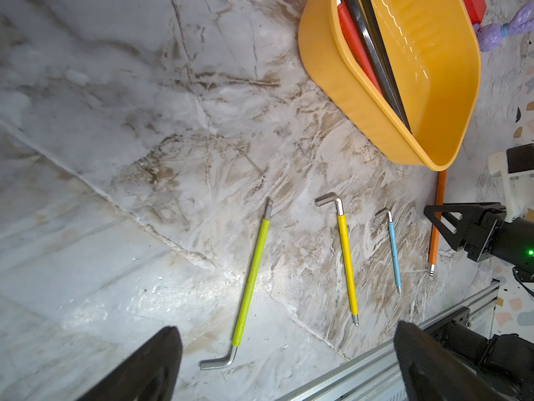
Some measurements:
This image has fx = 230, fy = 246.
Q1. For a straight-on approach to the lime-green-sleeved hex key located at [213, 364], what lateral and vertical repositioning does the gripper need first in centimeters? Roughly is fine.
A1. Left by 7 cm and down by 14 cm.

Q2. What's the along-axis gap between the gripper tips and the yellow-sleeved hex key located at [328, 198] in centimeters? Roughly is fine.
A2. Roughly 18 cm.

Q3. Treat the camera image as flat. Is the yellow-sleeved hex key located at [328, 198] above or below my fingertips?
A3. Above.

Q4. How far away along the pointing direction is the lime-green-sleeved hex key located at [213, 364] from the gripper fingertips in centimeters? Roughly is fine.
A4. Roughly 7 cm.

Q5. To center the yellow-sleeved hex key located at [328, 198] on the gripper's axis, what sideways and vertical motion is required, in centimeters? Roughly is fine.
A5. Right by 5 cm and down by 2 cm.

